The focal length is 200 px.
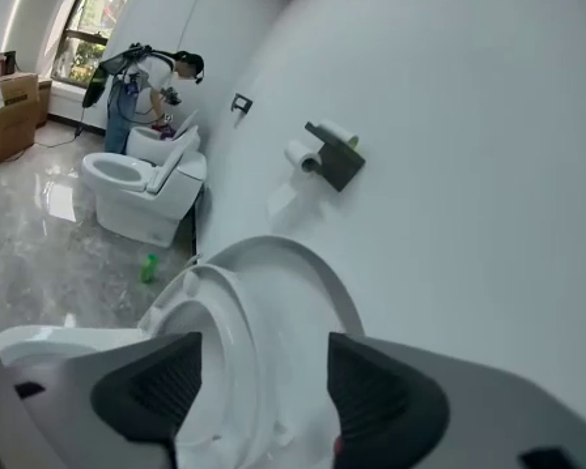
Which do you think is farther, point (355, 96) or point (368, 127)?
point (355, 96)

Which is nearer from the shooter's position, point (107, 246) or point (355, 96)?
point (355, 96)

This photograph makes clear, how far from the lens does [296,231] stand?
0.556 metres

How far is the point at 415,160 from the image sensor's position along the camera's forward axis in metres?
0.352

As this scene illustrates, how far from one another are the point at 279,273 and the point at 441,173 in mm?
332

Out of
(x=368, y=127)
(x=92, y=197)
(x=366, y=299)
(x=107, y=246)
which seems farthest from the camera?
(x=92, y=197)

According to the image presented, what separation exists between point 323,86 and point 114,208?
1.271 metres

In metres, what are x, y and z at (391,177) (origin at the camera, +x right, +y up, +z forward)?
(0.204, 0.117, 0.384)

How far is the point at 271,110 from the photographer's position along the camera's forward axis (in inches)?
35.32

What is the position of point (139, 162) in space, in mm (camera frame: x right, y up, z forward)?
(-987, 484, 1009)

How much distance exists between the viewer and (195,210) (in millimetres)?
1538

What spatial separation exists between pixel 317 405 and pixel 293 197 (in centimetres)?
43.7

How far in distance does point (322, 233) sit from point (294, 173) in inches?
7.64

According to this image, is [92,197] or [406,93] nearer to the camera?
[406,93]

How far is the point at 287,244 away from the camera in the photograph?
0.283 metres

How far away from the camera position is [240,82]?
162.6cm

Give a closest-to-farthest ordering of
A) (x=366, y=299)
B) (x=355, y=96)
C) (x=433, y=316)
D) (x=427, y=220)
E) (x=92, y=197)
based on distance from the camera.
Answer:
(x=433, y=316), (x=427, y=220), (x=366, y=299), (x=355, y=96), (x=92, y=197)

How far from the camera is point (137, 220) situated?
99.9cm

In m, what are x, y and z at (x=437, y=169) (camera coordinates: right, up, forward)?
(0.264, 0.117, 0.317)

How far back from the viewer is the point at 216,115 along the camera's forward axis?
1.961 m

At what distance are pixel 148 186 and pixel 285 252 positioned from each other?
1058mm

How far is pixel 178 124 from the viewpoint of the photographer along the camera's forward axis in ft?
6.060

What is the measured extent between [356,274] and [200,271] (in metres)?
0.294
